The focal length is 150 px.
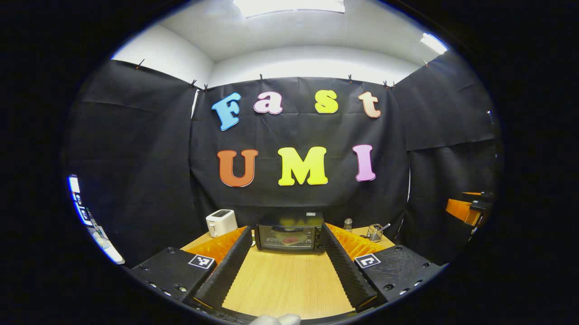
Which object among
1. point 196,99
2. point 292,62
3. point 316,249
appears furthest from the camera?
point 292,62

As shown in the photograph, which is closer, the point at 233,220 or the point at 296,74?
the point at 233,220

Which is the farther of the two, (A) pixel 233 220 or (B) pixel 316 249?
(A) pixel 233 220

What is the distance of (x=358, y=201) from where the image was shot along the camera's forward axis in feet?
3.017

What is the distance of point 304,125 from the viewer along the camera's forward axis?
1025mm

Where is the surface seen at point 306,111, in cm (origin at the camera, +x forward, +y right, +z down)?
(101.6, 14.3, -46.4)

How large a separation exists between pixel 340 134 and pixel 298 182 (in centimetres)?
49.6

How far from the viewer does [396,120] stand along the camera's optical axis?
904mm

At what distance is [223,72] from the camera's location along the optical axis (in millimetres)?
1194

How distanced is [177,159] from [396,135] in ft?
5.465

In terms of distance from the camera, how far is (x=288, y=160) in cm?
101.4

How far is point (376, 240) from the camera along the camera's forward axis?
0.568 meters

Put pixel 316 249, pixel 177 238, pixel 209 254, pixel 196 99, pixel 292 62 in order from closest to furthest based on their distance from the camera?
pixel 209 254 → pixel 316 249 → pixel 177 238 → pixel 196 99 → pixel 292 62

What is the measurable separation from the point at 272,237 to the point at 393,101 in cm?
148.4

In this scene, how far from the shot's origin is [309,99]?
1015mm

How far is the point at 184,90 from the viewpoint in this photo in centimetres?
78.1

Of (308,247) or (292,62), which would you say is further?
(292,62)

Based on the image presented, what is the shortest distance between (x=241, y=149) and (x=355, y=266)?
104.9 centimetres

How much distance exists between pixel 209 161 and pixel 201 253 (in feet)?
3.430

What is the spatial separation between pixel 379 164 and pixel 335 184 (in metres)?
0.382

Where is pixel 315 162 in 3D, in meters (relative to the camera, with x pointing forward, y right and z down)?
(0.995, 0.193, -0.024)

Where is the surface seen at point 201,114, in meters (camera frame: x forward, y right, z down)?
(0.970, -0.711, -0.472)

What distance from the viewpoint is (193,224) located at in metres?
0.861
